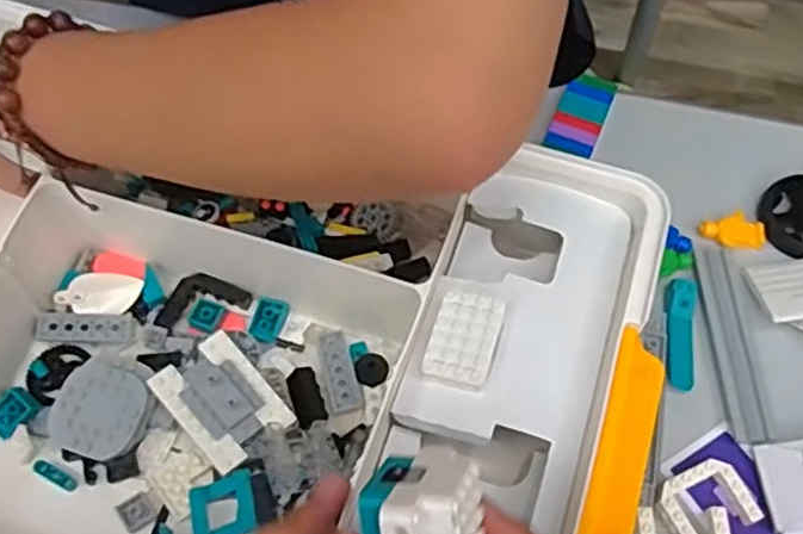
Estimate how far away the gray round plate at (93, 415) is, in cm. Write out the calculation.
Opposite edges: (100, 354), (100, 463)
Physical size: about 5.7 cm
Apparent size = 463 - 354 = 109 px
Focal length: about 780 px
Distance from the camera = focal length * physical size / apparent size = 780 * 5.7 / 109 = 40.8 cm
